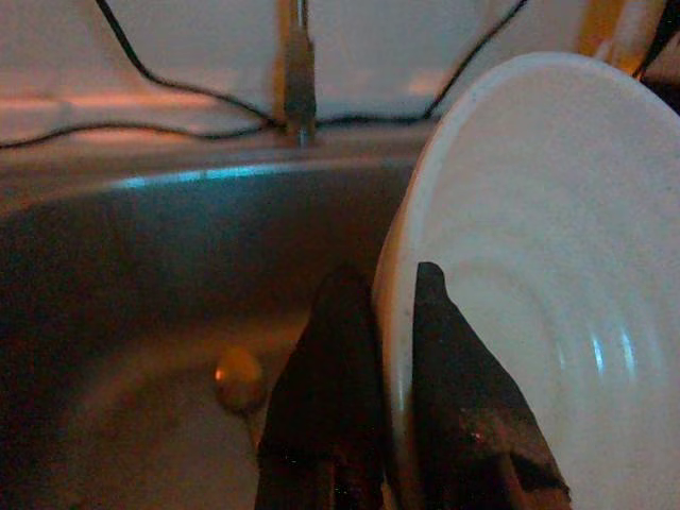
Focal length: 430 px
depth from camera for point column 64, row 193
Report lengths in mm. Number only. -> 299
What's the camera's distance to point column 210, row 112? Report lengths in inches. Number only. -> 15.3
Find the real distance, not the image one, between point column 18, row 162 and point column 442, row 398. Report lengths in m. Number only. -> 0.388
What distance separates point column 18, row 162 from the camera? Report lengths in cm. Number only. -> 33.1
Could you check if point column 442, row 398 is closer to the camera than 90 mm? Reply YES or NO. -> YES
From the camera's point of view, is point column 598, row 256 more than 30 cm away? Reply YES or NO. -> NO
